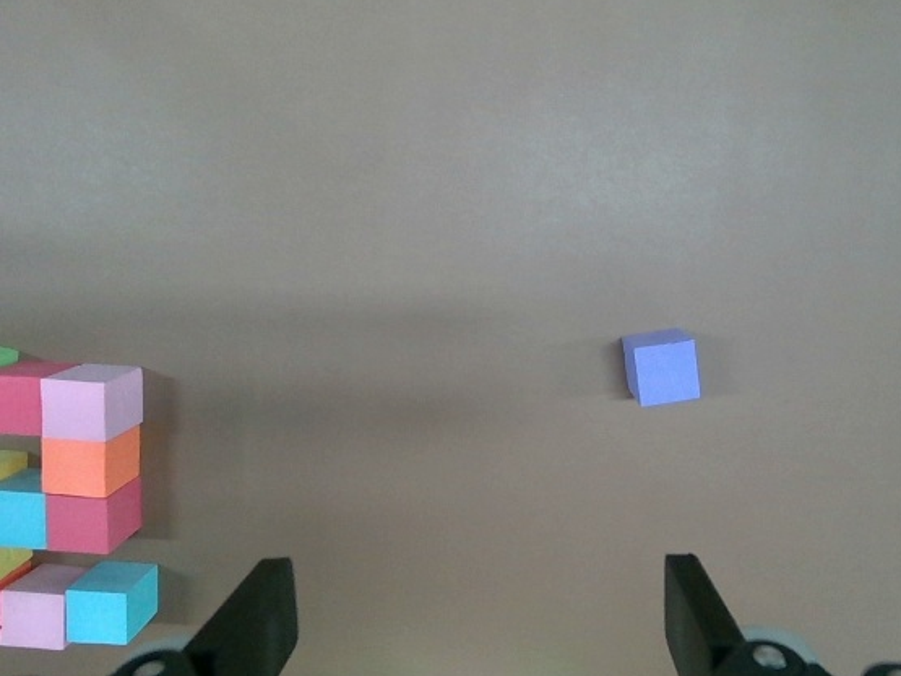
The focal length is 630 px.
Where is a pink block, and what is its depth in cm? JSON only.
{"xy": [94, 527], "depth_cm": 62.0}
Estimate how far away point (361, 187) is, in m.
0.628
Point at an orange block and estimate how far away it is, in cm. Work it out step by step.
Position in the image: (91, 470)
Edge pixels: (88, 440), (95, 497)
Size in the image = √((95 - 88)² + (497 - 440)²) = 57 px
Physical size ≈ 5.8 cm
Distance = focal length · physical size / size in the image = 630 · 5.8 / 57 = 64.1 cm
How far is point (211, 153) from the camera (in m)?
0.619
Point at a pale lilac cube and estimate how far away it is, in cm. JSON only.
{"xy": [91, 402], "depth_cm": 59.4}
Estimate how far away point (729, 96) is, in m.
0.621
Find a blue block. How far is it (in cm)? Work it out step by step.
Position in the image: (661, 356)
Edge pixels: (627, 371), (697, 362)
Size in the image = √((697 - 627)² + (371 - 362)²) = 71 px
Physical size ≈ 6.6 cm
Distance = focal length · physical size / size in the image = 630 · 6.6 / 71 = 58.6 cm
